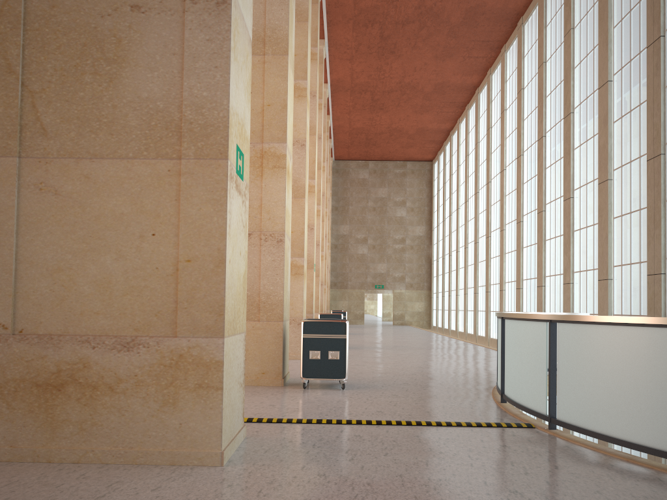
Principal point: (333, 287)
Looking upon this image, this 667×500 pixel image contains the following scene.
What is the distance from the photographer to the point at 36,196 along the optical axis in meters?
6.74

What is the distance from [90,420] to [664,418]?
6658 millimetres

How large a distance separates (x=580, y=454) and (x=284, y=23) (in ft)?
36.5

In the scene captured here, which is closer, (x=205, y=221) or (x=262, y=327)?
(x=205, y=221)

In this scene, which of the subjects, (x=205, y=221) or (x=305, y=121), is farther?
(x=305, y=121)

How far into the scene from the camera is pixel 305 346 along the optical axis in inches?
502

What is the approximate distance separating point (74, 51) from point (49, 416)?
4.27 metres

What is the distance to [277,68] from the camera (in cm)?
1340

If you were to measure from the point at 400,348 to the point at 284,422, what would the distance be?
1737cm

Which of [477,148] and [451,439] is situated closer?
[451,439]

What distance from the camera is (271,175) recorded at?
13.3 m

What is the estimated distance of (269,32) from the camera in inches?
529

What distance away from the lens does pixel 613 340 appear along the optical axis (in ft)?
24.5

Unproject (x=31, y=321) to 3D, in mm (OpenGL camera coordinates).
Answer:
(-3502, -397, -6687)

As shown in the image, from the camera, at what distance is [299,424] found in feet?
29.4

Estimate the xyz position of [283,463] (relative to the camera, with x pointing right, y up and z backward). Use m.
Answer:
(-0.59, -2.04, -6.69)

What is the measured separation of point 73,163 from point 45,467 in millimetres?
3473

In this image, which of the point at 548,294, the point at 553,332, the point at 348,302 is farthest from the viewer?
the point at 348,302

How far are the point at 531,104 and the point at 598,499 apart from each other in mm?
26971

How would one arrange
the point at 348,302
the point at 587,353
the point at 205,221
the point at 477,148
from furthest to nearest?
the point at 348,302 > the point at 477,148 > the point at 587,353 > the point at 205,221

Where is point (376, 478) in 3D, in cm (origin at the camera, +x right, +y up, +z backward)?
(46, -204, -619)

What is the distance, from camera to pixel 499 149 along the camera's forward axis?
115 feet

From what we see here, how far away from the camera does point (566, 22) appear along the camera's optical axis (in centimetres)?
2428
